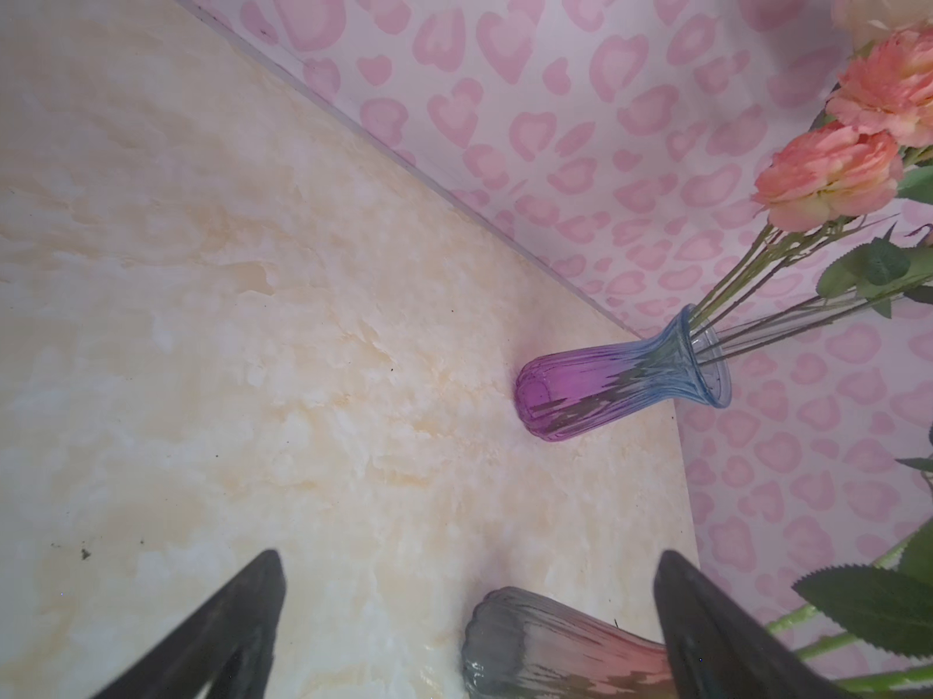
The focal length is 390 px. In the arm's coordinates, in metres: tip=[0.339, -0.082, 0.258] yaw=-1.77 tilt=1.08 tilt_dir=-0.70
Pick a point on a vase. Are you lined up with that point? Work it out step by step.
Vase: at (579, 389)
Going straight down, the gripper lands at: (214, 552)
Error right in the picture ≈ 0.322 m
Error up in the picture ≈ 0.154 m
Picture right, in the arm's axes = (cos(yaw), sin(yaw)) = (cos(-1.77), sin(-1.77)) = (-0.198, -0.980)
Picture up, in the arm's axes = (-sin(yaw), cos(yaw)) = (0.980, -0.198)
Move = error right × picture right + error up × picture up = 0.322 × (-0.198, -0.980) + 0.154 × (0.980, -0.198) = (0.087, -0.346) m
Goal = tip + move = (0.339, -0.082) + (0.087, -0.346) = (0.426, -0.428) m
Distance to move = √(0.087² + (-0.346)²) = 0.357 m
Lined up (within 0.02 m)? 0.357 ≥ 0.02, so no
